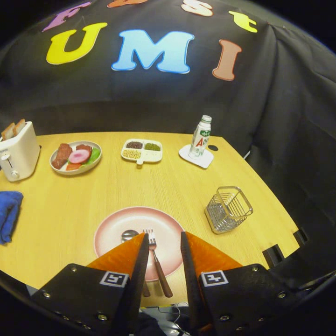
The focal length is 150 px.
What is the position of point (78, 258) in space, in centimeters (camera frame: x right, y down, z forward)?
(-18.2, 20.9, 21.7)

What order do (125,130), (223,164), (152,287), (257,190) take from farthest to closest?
(125,130) → (223,164) → (257,190) → (152,287)

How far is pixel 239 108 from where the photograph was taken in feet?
2.492

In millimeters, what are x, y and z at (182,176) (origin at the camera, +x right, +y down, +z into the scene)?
(48, 33, 512)

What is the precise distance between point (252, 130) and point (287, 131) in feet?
0.808

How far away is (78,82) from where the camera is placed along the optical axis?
0.501 m

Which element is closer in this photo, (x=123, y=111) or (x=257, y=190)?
(x=257, y=190)

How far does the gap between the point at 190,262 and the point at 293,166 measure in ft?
2.909

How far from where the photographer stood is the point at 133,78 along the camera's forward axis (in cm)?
56.2

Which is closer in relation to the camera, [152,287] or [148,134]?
[152,287]

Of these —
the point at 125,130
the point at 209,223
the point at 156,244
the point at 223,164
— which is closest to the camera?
the point at 156,244

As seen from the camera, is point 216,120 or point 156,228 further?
point 216,120

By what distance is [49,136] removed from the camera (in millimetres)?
603

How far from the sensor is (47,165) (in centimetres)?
42.5

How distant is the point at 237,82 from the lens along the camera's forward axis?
25.83 inches

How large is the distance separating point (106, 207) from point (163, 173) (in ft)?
0.745

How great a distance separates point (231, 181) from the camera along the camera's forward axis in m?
0.535

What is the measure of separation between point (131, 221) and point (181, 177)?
0.816 feet

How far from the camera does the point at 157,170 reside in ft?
1.701

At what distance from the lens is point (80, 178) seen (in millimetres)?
414

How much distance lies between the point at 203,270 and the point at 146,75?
2.465 ft

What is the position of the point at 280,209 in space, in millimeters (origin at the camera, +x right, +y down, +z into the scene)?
(416, 171, 434)

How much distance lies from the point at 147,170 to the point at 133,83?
1.517 feet
